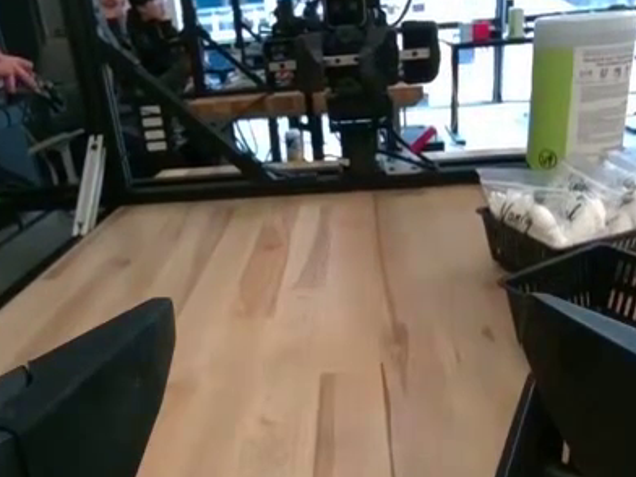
**what's the real distance the point at column 513, row 206 to the point at column 296, row 382
A rough figure will do. Tell me briefly.**
Just about 24 cm.

**Give the depth of the point at column 189, row 283 relative to the camera. A rough figure will do. Tell me briefly.**
54 cm from the camera.

**Where along the depth axis is the point at column 296, row 382, counting from the camera? A rough figure will do. Tell me briefly.**
Roughly 38 cm from the viewpoint.

**Between the point at column 189, row 283 and the point at column 434, row 193, how far is it? A rough figure will do. Tell me briefly.**
~36 cm

**What's the depth of the point at column 434, row 193 in this frame? A rough figure will do. Answer in a sentence.**
The camera is 73 cm from the point at column 434, row 193.

**Calculate the distance from the point at column 352, row 266 to the point at column 127, row 356. A rough figure will do. Tell me briefly.**
Straight line: 46 cm.

**How big is the depth gap between the point at column 23, row 31 and the point at column 513, row 206? A rough figure will do. Answer in a sentence.**
I'd say 260 cm.

